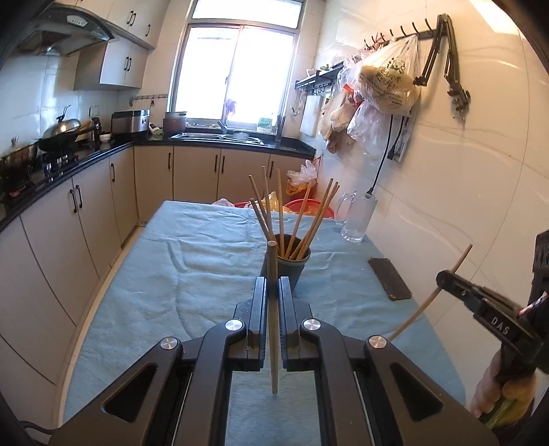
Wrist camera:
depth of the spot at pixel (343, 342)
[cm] 6.7 centimeters
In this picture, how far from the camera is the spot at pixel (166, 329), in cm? 28.1 centimeters
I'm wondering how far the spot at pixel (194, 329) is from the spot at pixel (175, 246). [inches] 9.1 inches
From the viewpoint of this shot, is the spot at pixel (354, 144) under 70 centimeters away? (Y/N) N
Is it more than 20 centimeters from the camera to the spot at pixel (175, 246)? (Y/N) Y
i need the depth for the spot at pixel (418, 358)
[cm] 28.7 centimeters
